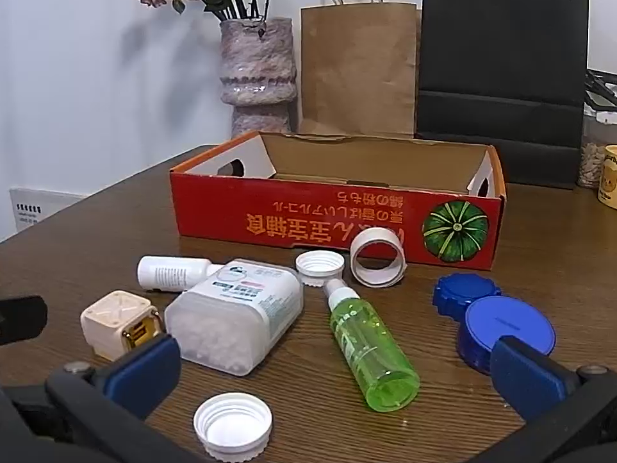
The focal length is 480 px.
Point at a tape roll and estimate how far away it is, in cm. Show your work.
Position in the image: (384, 277)
Edges: (378, 227), (378, 287)
Apparent span = 287 - 227 = 60 px
Physical span ≈ 5.1 cm
Distance = focal length · physical span / apparent span = 480 · 5.1 / 60 = 40.8 cm
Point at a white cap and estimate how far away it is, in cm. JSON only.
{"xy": [234, 421], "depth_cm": 23.6}
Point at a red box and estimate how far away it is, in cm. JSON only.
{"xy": [277, 190], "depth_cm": 44.7}
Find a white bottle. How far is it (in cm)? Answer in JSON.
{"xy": [230, 317], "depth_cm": 28.6}
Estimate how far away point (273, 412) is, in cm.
26.3
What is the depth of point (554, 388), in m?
0.092
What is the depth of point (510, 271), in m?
0.430
